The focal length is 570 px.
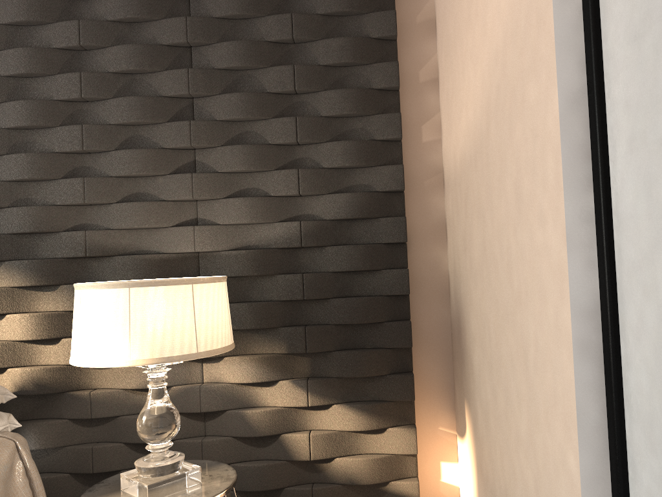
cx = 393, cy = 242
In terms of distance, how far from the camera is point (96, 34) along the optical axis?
84.9 inches

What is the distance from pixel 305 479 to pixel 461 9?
1.73 meters

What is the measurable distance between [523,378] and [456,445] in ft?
4.22

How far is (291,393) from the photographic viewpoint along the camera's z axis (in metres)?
2.13

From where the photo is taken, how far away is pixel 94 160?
2.17 metres

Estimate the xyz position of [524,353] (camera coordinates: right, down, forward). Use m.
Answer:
(0.24, 0.20, 1.05)

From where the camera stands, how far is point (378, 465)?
83.8 inches

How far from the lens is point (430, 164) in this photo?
227 centimetres

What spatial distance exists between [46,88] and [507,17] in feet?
6.23

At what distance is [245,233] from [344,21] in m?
0.91

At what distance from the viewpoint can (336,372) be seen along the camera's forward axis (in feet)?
7.05

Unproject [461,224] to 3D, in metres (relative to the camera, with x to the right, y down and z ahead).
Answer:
(0.22, -0.06, 1.80)

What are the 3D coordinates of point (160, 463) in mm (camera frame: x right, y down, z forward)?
(-692, 651, 1683)

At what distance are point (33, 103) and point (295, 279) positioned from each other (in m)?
1.18

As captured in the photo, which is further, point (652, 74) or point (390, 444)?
point (390, 444)

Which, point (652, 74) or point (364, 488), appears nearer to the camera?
point (652, 74)

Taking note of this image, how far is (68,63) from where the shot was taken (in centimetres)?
217

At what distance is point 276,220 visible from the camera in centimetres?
217

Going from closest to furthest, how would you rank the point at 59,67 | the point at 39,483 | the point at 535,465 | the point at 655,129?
the point at 655,129 < the point at 535,465 < the point at 39,483 < the point at 59,67

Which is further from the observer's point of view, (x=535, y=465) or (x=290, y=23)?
(x=290, y=23)

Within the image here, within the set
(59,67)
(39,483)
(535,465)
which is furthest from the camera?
(59,67)

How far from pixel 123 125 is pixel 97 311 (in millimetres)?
916

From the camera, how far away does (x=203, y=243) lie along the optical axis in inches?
84.1
